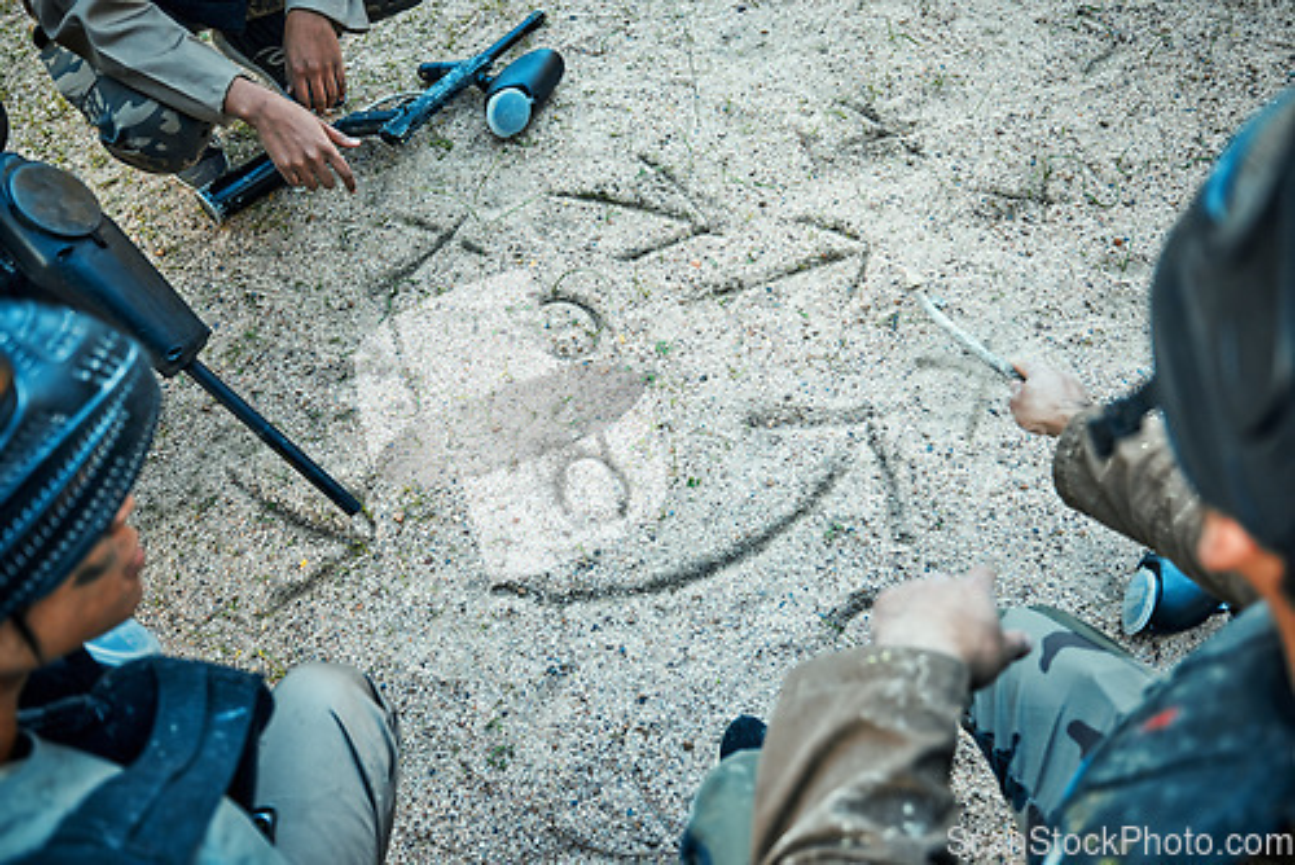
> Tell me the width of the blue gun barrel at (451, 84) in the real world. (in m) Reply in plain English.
Just about 0.03 metres.
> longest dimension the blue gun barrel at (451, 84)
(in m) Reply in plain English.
around 0.28 metres
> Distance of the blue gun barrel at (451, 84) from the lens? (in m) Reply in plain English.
Maybe 1.80 metres.
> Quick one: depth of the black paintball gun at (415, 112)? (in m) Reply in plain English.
Approximately 1.74 metres.
